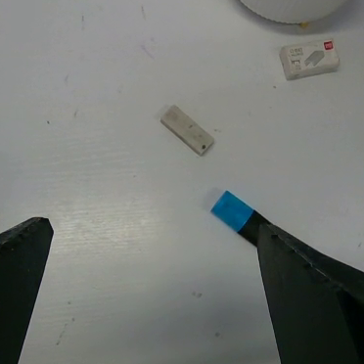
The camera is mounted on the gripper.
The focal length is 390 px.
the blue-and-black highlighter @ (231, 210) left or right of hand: Right
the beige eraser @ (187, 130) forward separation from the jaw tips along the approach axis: 198 millimeters
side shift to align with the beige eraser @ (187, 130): 24 millimeters to the right
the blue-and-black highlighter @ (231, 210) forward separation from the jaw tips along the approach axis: 129 millimeters
